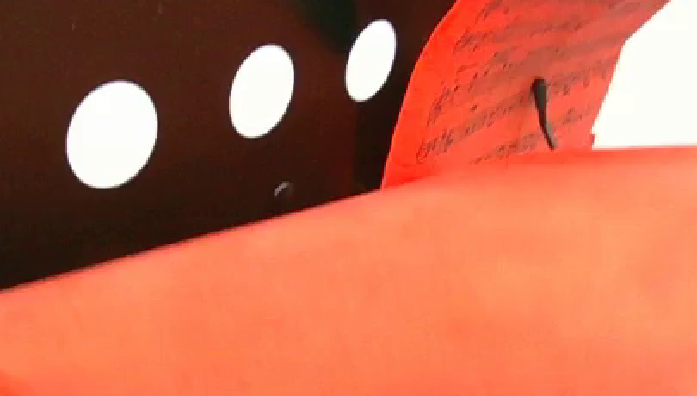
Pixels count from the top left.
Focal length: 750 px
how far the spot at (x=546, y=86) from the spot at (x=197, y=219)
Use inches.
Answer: 6.9 in
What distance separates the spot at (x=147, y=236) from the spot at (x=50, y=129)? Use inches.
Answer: 1.6 in
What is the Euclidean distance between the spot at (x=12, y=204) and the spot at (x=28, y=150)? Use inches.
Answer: 0.5 in
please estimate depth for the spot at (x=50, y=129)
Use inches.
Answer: 6.2 in
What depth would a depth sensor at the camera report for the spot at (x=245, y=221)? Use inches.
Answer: 8.2 in
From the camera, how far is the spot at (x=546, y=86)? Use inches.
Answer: 12.4 in
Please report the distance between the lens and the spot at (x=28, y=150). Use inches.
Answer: 6.1 in
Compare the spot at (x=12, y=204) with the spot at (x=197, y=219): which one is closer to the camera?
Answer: the spot at (x=12, y=204)
